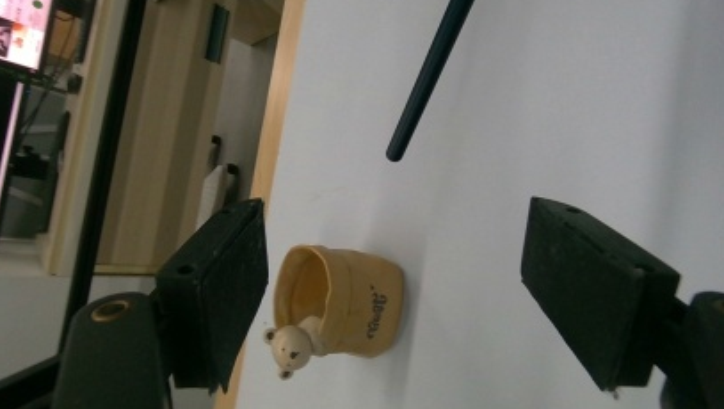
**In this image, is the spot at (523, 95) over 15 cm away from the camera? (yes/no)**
Yes

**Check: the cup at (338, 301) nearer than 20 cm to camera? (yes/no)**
No

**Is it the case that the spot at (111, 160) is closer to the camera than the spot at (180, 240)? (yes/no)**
Yes

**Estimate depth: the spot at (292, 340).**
23.9 cm

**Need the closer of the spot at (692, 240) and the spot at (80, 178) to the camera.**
The spot at (692, 240)

